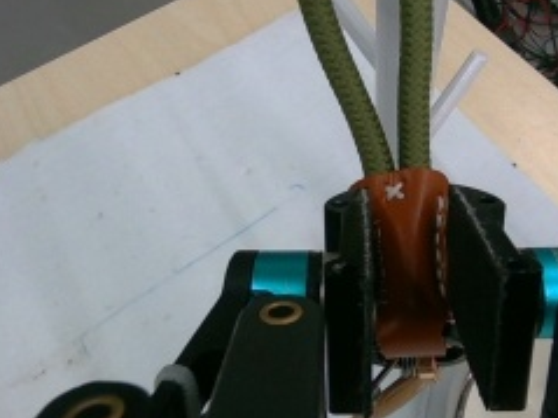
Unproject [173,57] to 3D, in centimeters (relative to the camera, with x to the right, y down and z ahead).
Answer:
(-7.8, -11.5, 40.1)

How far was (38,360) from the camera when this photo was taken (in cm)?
28.7

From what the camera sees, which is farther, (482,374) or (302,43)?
(302,43)

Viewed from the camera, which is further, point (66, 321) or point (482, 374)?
point (66, 321)

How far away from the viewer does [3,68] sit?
1301 mm

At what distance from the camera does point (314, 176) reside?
0.31 m

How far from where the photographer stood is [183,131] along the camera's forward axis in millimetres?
342

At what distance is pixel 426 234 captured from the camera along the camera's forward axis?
0.09m

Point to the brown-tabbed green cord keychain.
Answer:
(405, 272)

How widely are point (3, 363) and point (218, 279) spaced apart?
0.12 meters

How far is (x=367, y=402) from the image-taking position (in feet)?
0.26

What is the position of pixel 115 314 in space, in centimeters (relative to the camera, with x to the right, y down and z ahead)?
(-8.7, 5.7, 29.1)

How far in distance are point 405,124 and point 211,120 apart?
259mm

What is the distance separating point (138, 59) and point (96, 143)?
91 millimetres

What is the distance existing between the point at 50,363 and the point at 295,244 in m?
0.14

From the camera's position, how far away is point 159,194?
0.32 meters

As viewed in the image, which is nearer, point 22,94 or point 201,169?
point 201,169

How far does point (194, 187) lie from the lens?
1.053 ft
